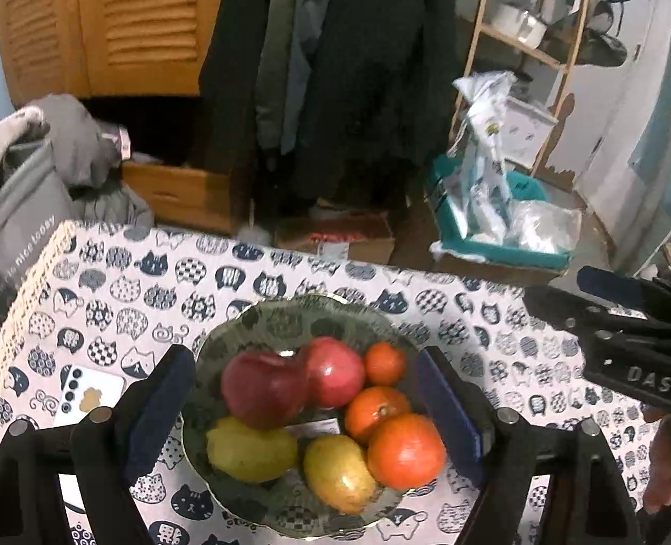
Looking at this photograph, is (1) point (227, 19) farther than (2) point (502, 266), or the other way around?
(2) point (502, 266)

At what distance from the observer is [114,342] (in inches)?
11.98

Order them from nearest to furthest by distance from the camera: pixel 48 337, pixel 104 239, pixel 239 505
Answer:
pixel 239 505
pixel 48 337
pixel 104 239

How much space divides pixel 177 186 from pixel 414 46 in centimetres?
65.2

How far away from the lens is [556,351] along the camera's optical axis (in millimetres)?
412

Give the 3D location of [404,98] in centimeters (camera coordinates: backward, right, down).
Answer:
(-53.6, 13.7, -32.5)

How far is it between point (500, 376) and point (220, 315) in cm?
35.8

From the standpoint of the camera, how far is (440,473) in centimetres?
27.1

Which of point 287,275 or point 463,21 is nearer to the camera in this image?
point 287,275

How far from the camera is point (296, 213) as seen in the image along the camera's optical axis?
0.85m

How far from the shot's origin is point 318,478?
231 millimetres

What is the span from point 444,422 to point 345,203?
829 millimetres

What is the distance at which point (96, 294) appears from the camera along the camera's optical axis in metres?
0.32

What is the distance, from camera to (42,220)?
32.3 cm

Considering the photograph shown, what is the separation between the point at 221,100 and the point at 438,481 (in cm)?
64.1

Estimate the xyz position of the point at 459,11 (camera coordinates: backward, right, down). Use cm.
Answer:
(-67.6, 39.7, -76.6)

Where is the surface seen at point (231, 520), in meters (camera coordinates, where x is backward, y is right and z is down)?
(-0.223, -0.089, 0.233)

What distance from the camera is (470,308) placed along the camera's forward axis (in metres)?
0.41

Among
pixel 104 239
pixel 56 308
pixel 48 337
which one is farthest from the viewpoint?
pixel 104 239

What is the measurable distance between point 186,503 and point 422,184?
70.0 cm

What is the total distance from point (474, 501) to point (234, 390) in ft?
0.88

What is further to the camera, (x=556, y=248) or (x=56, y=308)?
(x=556, y=248)

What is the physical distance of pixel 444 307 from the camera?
1.299 feet
